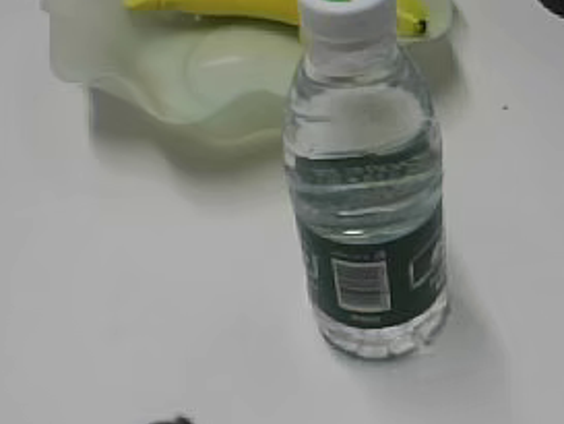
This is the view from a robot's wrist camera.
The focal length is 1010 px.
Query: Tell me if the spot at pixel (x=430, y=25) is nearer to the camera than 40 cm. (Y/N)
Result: N
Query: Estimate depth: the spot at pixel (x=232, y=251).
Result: 48 cm
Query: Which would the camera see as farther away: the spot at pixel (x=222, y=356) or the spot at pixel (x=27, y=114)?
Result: the spot at pixel (x=27, y=114)
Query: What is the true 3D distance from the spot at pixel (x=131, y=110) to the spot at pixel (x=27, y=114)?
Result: 6 cm
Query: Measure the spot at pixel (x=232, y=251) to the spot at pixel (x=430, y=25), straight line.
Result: 15 cm
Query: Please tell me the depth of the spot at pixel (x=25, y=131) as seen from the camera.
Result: 56 cm
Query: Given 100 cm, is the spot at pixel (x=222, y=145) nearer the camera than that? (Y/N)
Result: Y
